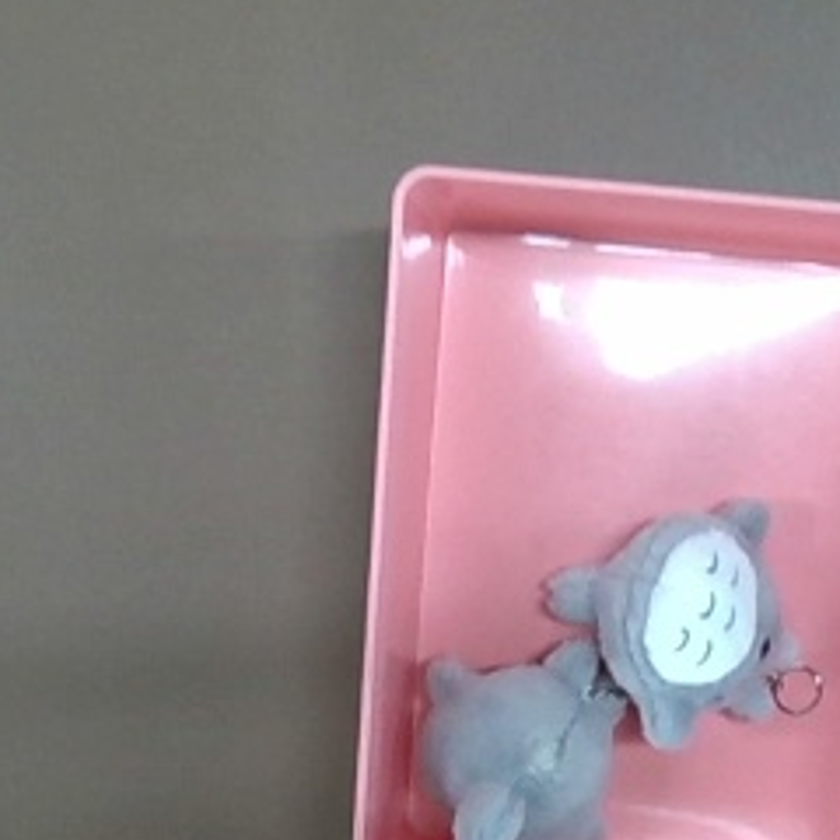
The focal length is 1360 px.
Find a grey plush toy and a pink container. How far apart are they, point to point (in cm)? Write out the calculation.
Grey plush toy: pixel (684, 614), depth ~ 59.2 cm
Pink container: pixel (614, 358), depth ~ 64.2 cm
Difference across the image ~ 12.5 cm
Depth difference = 64.2 - 59.2 = 5.0 cm
Total distance = sqrt(difference across the image**2 + depth difference**2) = sqrt(12.5**2 + 5.0**2) = 13.5 cm
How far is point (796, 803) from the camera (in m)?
0.680
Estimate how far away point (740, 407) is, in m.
0.645
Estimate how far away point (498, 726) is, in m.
0.617
